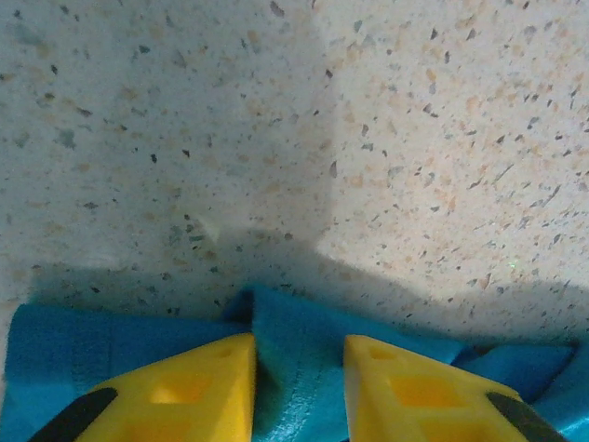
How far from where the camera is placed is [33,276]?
0.277 feet

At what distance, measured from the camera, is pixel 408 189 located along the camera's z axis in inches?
3.97

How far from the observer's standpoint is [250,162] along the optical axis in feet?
0.283

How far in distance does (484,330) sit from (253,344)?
0.317ft

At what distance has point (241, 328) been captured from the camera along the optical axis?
3.79 inches

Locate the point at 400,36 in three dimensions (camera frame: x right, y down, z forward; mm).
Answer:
(24, -43, 83)

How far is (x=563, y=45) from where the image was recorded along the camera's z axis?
9.4 cm

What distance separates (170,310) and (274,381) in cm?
3.4

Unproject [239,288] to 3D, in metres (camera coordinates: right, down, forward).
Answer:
(-0.015, 0.019, 0.100)

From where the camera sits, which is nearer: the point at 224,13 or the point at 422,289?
the point at 224,13

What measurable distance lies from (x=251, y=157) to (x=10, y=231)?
0.056m

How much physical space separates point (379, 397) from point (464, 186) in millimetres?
69

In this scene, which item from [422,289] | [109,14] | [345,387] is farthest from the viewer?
[422,289]

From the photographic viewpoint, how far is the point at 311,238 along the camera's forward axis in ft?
0.327

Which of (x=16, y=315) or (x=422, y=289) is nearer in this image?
(x=16, y=315)

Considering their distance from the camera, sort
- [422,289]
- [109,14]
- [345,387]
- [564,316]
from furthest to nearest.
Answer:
[564,316] > [422,289] > [345,387] > [109,14]

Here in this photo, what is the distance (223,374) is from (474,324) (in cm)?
10.3

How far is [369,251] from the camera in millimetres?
106

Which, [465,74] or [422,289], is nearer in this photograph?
[465,74]

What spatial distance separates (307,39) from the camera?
0.256ft

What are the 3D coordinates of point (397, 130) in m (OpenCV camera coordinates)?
(0.026, -0.023, 0.092)

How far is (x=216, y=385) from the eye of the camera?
65 millimetres

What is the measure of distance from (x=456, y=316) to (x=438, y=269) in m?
0.025
